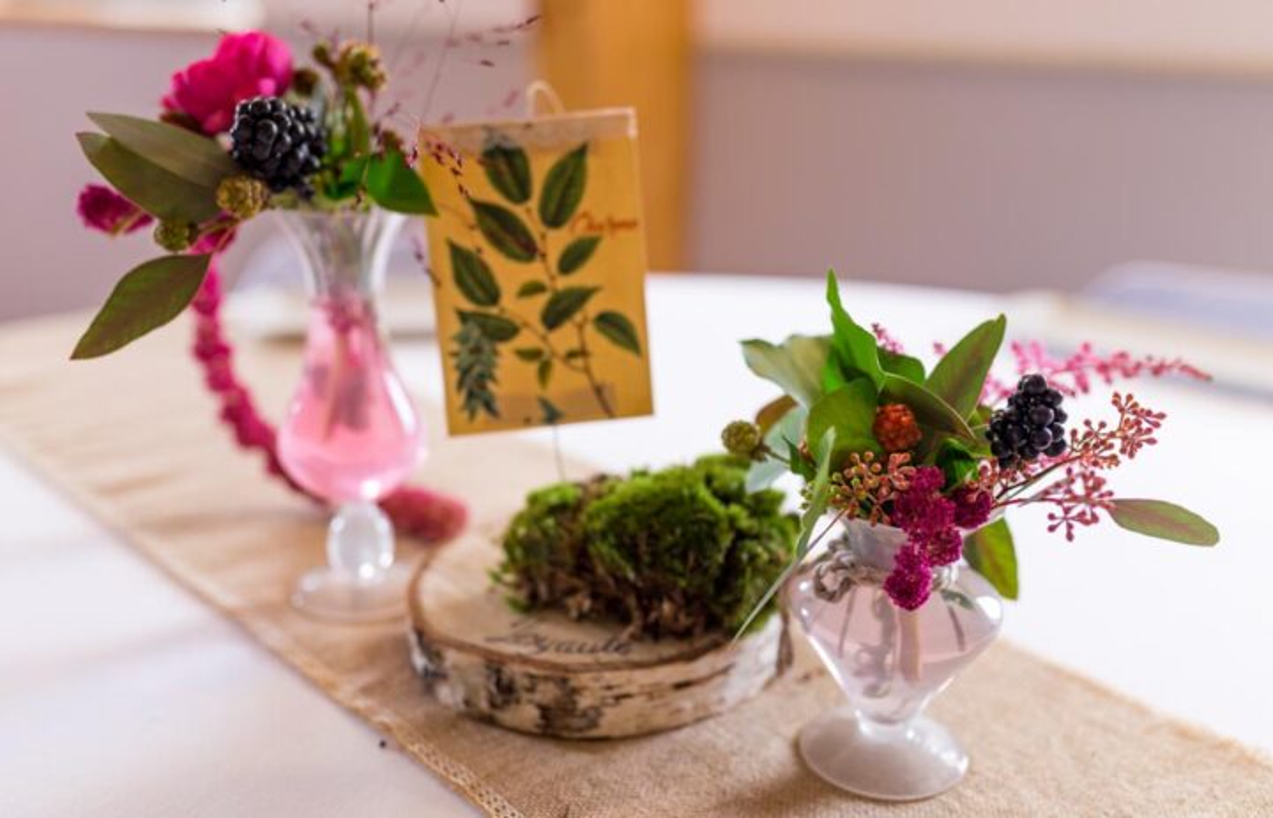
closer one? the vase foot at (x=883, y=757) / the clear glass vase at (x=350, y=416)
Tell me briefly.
the vase foot
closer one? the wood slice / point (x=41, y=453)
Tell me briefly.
the wood slice
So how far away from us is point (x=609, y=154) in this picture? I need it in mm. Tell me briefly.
About 686 mm.
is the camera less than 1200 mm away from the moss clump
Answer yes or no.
yes
